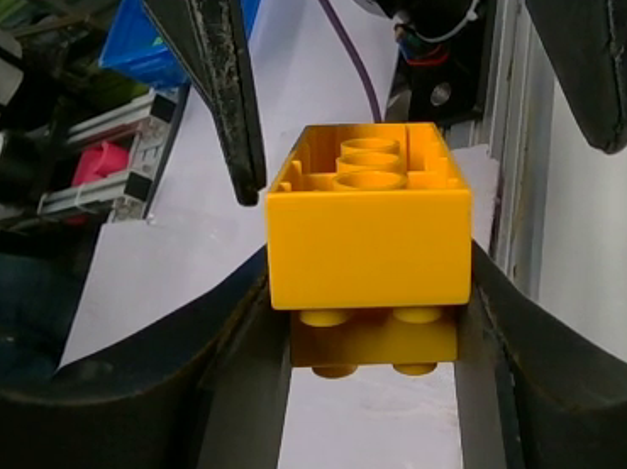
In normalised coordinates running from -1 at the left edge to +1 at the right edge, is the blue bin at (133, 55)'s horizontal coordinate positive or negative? negative
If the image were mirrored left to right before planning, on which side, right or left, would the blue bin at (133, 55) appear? right
